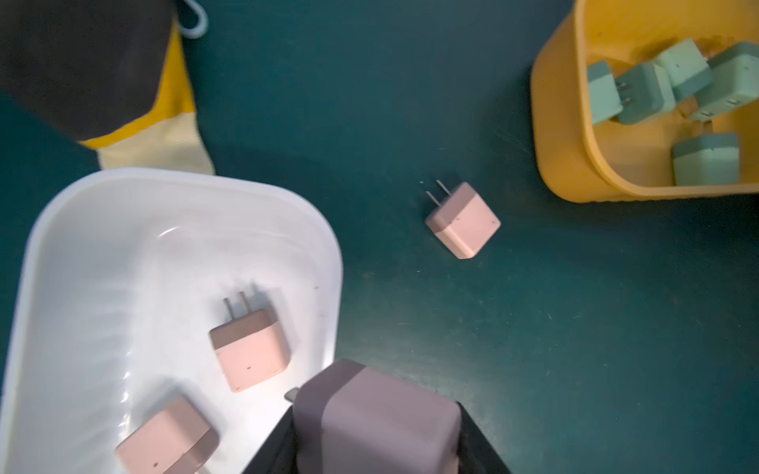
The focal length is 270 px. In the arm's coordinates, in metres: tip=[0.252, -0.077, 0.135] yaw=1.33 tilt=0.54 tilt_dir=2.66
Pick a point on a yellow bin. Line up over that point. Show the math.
Yellow bin: pixel (562, 136)
Going straight down, the gripper lands at: (375, 401)
Offset right in the picture ≈ 0.155 m
Offset up in the picture ≈ 0.137 m
Picture right, in the arm's axes = (cos(yaw), sin(yaw)) = (cos(1.33), sin(1.33)) = (0.238, 0.971)
Picture up, in the arm's axes = (-sin(yaw), cos(yaw)) = (-0.971, 0.238)
Move = offset right × picture right + offset up × picture up = 0.155 × (0.238, 0.971) + 0.137 × (-0.971, 0.238) = (-0.096, 0.183) m
Target = tip + move = (0.252, -0.077) + (-0.096, 0.183) = (0.156, 0.106) m
Length of the move = √((-0.096)² + 0.183²) = 0.207 m
Already lined up (within 0.02 m)? 0.207 ≥ 0.02, so no
